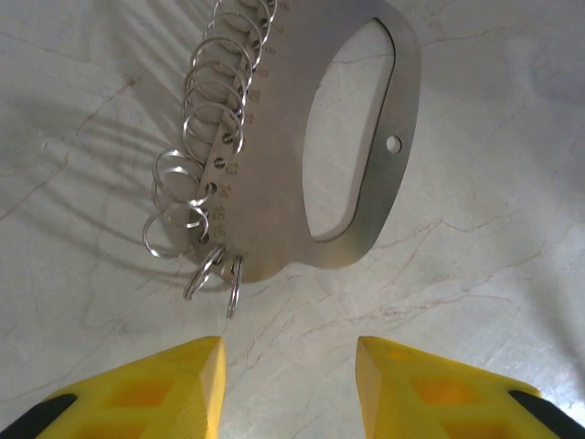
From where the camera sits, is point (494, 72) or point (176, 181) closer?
point (176, 181)

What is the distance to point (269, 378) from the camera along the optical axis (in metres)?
0.14

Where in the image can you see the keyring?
(275, 137)

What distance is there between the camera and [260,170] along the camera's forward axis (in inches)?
5.60

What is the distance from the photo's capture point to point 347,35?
0.16 metres

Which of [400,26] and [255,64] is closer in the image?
[255,64]

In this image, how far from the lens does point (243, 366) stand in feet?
0.45

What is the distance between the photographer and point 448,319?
166 millimetres

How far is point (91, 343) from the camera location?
0.12m

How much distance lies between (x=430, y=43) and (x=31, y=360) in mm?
209

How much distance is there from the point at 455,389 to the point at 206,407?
0.05 metres

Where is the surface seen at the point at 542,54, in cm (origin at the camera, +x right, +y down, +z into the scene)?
(13.8, -9.0, 19.2)

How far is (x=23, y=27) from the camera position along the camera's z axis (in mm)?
122

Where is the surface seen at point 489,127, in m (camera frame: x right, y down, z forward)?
(0.102, -0.047, 0.179)

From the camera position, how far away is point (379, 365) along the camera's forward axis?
74 millimetres

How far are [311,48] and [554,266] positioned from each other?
0.546ft

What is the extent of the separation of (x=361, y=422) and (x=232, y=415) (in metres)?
0.06

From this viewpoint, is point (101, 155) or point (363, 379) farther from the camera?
point (101, 155)
